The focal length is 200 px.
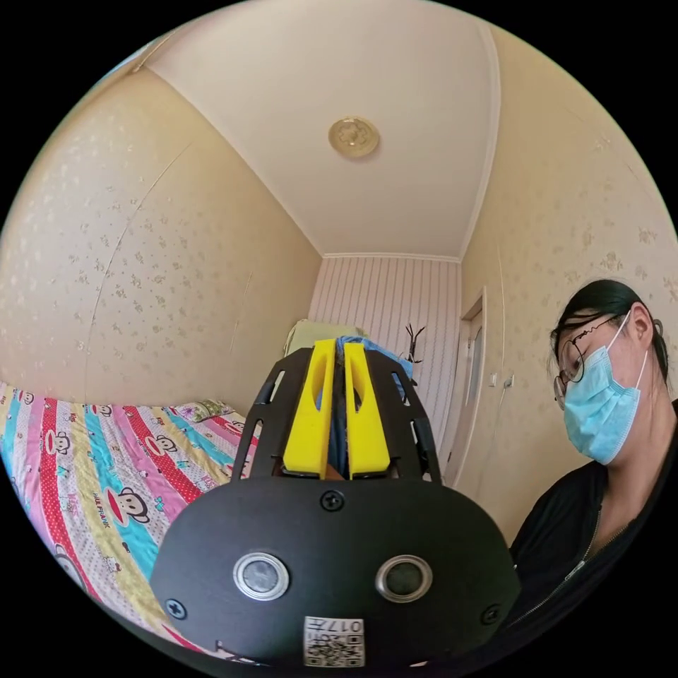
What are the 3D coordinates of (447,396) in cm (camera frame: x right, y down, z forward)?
(141.7, 68.5, 237.4)

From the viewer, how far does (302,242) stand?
109.12 inches

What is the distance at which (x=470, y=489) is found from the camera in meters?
1.072

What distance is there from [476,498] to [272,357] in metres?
2.584

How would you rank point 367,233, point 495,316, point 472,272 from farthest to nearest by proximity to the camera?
point 367,233
point 472,272
point 495,316

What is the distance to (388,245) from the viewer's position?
2.703 meters

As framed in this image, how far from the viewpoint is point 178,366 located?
1.393 m

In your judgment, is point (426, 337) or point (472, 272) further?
point (426, 337)

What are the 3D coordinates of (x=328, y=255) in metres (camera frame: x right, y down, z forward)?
(-0.205, -1.550, 3.257)

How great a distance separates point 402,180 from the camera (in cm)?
154.0

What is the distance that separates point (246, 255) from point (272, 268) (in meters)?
0.440

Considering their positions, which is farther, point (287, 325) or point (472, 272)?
point (287, 325)

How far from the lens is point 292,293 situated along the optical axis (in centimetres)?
274.9

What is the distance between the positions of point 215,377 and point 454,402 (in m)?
2.810

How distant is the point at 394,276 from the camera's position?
2.847 metres

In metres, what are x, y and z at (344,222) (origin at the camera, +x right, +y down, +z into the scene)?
(0.050, -1.645, 2.386)

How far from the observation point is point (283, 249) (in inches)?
95.62

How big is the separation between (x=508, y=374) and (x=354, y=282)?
2.485 metres

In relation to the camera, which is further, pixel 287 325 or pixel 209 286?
pixel 287 325

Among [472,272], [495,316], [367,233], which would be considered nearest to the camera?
[495,316]

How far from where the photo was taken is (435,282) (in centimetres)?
264.2

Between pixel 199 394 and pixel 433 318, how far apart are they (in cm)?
293.1

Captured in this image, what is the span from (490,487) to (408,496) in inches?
57.31
